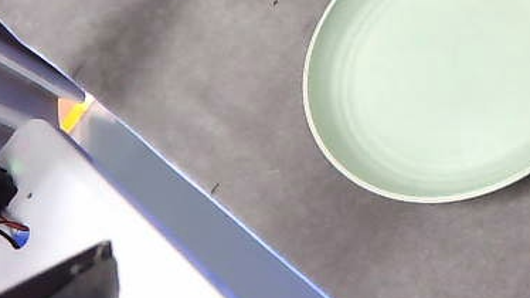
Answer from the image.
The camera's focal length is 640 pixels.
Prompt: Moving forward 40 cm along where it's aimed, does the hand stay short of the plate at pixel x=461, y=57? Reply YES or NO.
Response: NO

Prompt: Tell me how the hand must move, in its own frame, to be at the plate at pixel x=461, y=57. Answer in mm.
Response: 81 mm to the right, 29 mm down, 281 mm forward.

